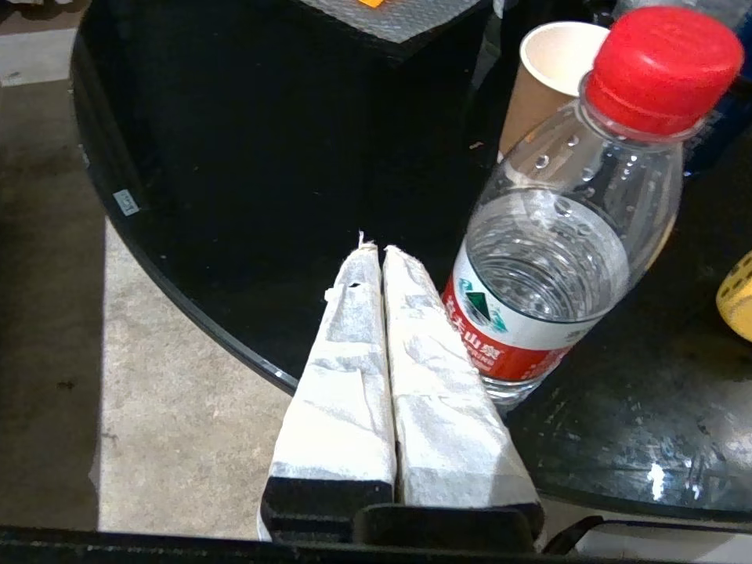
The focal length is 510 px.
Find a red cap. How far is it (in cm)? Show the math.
Position in the image: (665, 71)
Endpoints: (605, 41), (719, 98)
Size in the image = √((719 - 605)² + (98 - 41)²) = 127 px
Real size ≈ 3.2 cm
Depth = focal length · real size / size in the image = 510 · 3.2 / 127 = 12.9 cm
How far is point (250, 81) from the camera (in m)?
0.450
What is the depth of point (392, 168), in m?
0.398
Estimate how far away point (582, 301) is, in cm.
18.2
